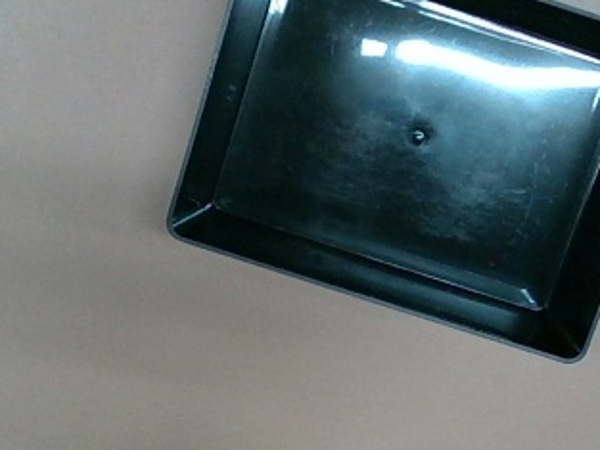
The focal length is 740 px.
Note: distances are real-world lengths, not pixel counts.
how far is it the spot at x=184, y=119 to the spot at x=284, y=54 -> 10.2 cm.
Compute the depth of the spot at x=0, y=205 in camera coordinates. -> 66.8 cm.
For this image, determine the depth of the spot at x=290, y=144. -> 63.1 cm.
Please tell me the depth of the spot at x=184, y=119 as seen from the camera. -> 63.9 cm.
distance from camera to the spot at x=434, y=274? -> 63.3 cm.
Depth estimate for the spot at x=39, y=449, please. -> 70.2 cm.
